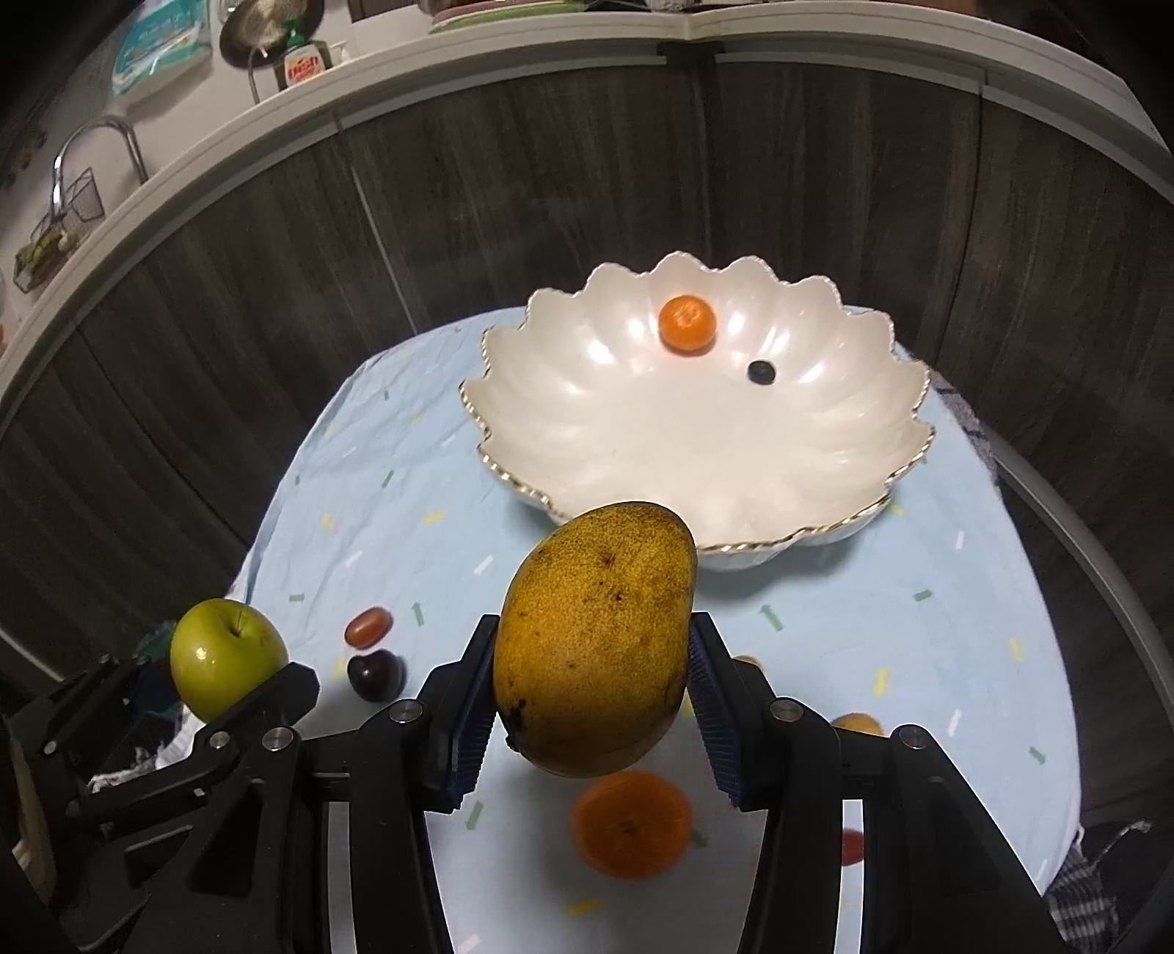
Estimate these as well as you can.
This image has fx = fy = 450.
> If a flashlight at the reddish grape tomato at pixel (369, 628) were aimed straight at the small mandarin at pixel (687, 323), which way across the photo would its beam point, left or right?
Right
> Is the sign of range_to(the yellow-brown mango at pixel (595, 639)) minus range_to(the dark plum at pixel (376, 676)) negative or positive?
Negative
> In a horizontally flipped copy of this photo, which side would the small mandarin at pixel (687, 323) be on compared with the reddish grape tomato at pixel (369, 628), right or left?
Left
